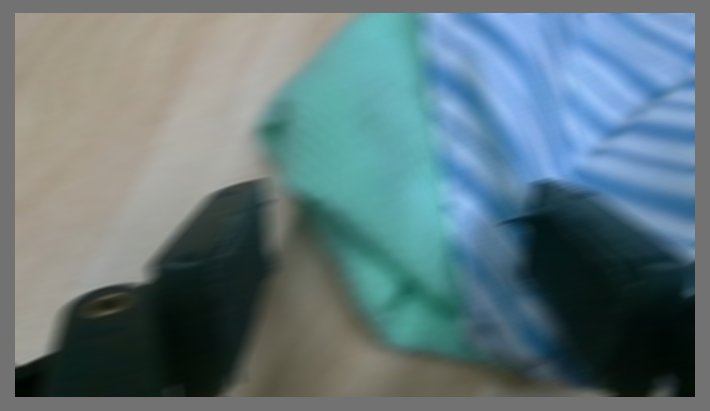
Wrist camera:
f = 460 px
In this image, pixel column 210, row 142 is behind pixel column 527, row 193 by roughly 2.4 cm.
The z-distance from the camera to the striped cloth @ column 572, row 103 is 12.0 cm.
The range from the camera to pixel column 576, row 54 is 12.9 cm.
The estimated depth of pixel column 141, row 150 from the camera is 12.0 cm.
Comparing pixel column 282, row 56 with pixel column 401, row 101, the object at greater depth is pixel column 282, row 56.
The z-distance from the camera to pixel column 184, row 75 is 12.9 cm.
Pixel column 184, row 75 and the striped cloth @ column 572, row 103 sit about 10.4 cm from each other.
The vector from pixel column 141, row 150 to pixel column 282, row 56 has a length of 4.6 cm.
